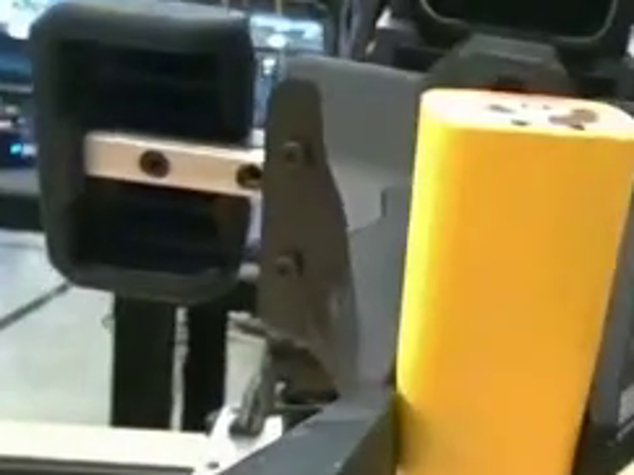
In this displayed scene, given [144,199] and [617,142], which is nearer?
[617,142]

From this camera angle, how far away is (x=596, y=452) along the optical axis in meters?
0.111

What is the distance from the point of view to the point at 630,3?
182 mm

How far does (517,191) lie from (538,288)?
0.50 inches

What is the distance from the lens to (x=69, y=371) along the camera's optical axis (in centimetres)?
323.8

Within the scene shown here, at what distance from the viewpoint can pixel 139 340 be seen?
112.8 centimetres

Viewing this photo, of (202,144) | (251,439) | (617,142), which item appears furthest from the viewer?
(251,439)

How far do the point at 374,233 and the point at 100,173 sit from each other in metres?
0.076

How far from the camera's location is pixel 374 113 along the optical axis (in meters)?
0.161

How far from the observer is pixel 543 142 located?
9.0 centimetres

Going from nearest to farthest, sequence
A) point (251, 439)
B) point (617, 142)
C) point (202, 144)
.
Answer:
point (617, 142) → point (202, 144) → point (251, 439)

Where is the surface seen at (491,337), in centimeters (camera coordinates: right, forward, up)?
(2.1, 10.0, -1.2)

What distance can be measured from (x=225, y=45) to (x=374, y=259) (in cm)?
6.8

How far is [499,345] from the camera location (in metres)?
0.101

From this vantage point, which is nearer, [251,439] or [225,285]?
[225,285]

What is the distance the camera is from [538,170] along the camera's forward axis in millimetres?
91

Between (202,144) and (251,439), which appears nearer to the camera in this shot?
(202,144)

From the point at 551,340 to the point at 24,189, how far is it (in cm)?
105.6

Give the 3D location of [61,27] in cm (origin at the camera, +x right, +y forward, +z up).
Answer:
(-4.8, 18.0, 4.0)

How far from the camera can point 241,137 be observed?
0.640ft

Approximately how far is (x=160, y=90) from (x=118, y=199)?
2.7cm

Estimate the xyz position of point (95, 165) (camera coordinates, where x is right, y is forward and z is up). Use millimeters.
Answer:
(-45, 192, 15)
